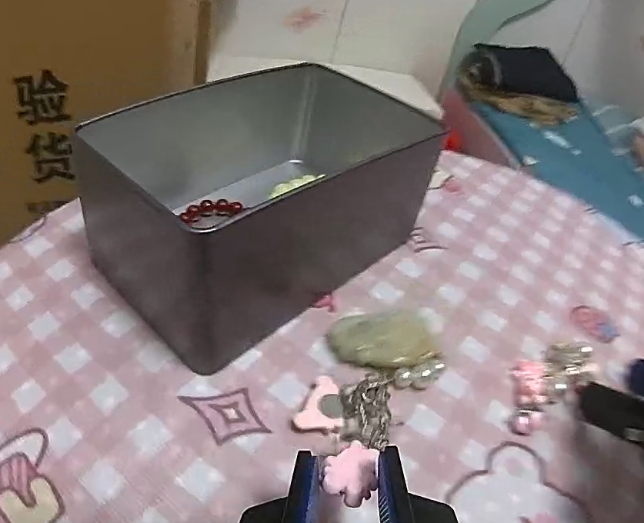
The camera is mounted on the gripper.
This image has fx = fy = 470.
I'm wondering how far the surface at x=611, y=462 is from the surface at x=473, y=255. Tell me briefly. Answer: Around 0.13 metres.
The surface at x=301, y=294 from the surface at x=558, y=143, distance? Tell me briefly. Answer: Approximately 1.30 metres.
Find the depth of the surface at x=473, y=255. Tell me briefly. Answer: Somewhere near 0.26 metres.
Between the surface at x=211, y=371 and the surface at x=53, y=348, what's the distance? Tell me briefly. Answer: The distance is about 0.07 metres.
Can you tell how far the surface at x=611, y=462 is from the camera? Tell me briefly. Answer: The depth is 0.17 metres.
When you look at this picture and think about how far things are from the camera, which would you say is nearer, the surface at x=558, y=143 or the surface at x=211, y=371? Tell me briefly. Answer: The surface at x=211, y=371 sits closer.
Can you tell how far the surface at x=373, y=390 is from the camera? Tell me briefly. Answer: 0.18 metres.
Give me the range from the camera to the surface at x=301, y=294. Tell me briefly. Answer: 0.20 metres.
